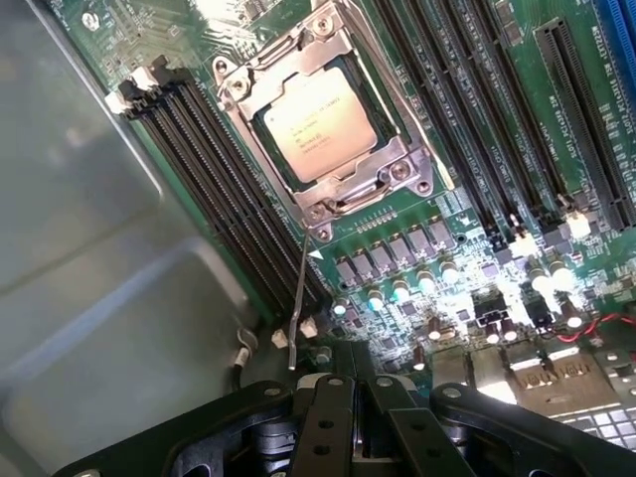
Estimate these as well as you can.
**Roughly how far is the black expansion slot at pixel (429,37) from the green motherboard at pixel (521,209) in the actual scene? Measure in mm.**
around 83 mm

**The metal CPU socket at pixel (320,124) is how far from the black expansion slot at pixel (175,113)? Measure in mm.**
around 77 mm

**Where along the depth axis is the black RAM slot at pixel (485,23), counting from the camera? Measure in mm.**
around 149 mm

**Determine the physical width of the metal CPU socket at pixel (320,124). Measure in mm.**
around 42 mm

